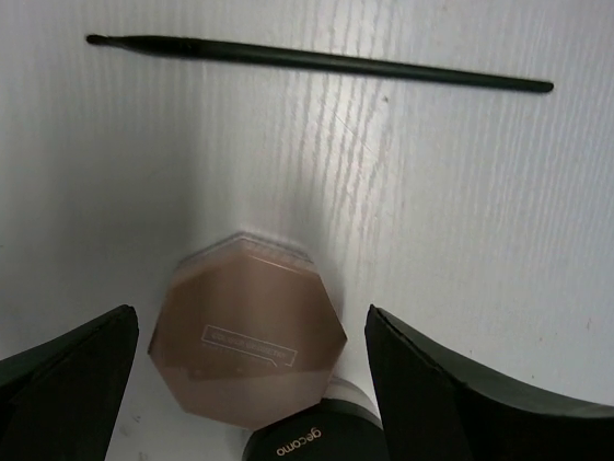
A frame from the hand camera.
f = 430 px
In the left-right direction, how far is the thin black stick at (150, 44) from the fingers? In cm, please.
left: 3.3
